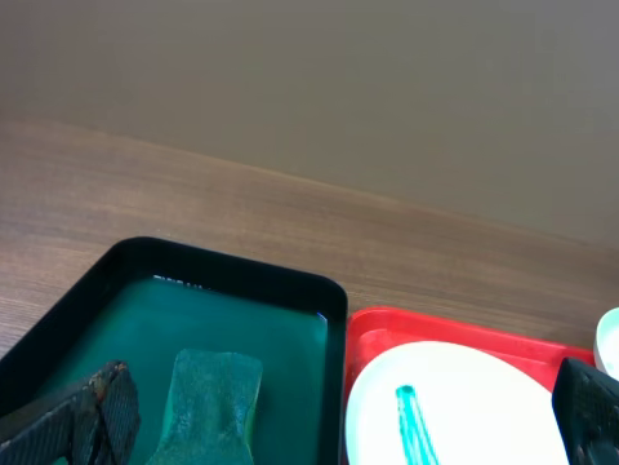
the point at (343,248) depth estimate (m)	0.472
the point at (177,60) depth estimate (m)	0.539
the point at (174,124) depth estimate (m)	0.582
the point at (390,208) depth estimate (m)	0.583
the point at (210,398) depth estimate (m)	0.247
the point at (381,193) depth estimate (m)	0.613
